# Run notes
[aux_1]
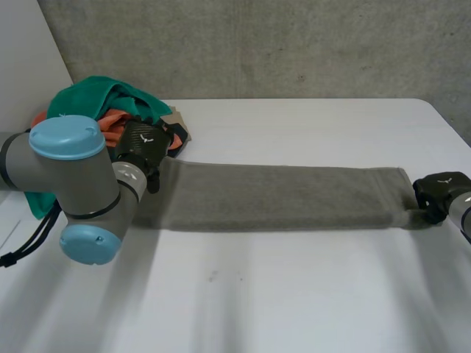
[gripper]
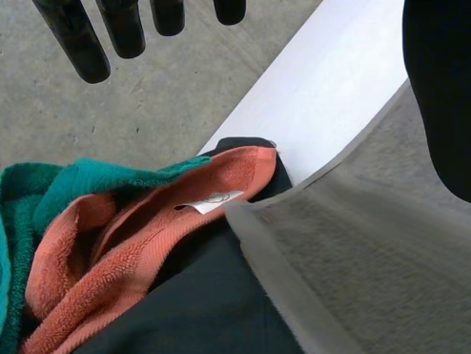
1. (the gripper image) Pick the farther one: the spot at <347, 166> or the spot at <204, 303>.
spot at <347, 166>
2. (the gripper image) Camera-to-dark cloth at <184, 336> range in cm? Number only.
18.6
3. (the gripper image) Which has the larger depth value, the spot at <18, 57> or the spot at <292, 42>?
spot at <292, 42>
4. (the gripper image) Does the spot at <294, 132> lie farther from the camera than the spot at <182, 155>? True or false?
False.
